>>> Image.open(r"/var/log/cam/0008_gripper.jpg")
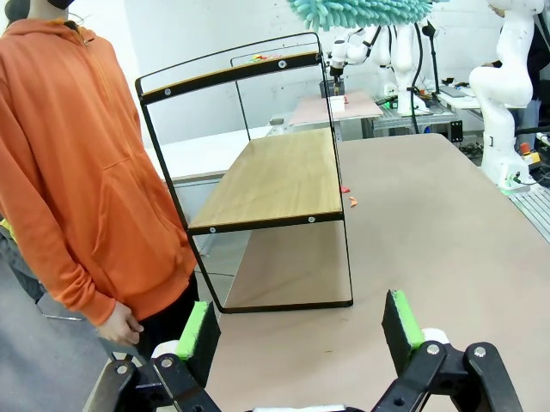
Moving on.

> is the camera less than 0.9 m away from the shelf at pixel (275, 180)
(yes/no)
yes
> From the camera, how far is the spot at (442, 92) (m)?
The z-distance from the camera to the spot at (442, 92) is 2.107 m.
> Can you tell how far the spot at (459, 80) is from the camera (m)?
Looking through the camera, the spot at (459, 80) is about 2.889 m away.
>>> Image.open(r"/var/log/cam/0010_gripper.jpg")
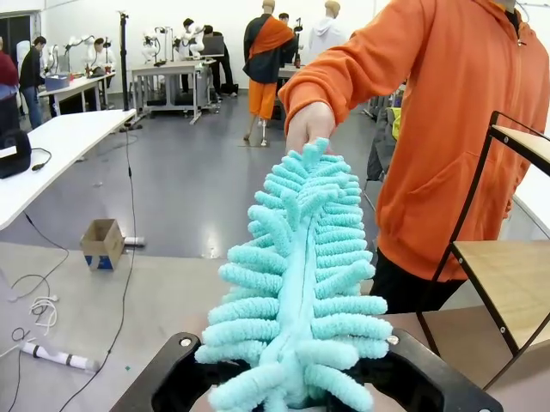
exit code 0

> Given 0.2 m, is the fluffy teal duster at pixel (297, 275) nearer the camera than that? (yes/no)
yes
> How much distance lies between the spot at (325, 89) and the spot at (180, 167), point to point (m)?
The vector from the spot at (325, 89) to the spot at (180, 167) has a length of 2.656 m.
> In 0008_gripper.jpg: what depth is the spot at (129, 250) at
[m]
The range from the camera to the spot at (129, 250) is 0.554 m.
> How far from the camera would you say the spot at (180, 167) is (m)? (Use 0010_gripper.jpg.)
From the lens, the spot at (180, 167) is about 2.904 m away.
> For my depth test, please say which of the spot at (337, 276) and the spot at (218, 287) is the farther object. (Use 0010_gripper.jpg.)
Given the spot at (337, 276) and the spot at (218, 287), the farther one from the lens is the spot at (218, 287).
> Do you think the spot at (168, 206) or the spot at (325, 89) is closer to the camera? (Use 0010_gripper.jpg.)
In the comparison between the spot at (168, 206) and the spot at (325, 89), the closer to the camera is the spot at (325, 89).
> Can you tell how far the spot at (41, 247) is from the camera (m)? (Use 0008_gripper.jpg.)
The z-distance from the camera to the spot at (41, 247) is 0.408 m.
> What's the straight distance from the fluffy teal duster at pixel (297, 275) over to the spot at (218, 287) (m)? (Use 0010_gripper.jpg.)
From the fluffy teal duster at pixel (297, 275) to the spot at (218, 287) it is 1.619 m.
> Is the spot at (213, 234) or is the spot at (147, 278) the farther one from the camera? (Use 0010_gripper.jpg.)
When the spot at (213, 234) and the spot at (147, 278) are compared by camera distance, the farther is the spot at (213, 234).
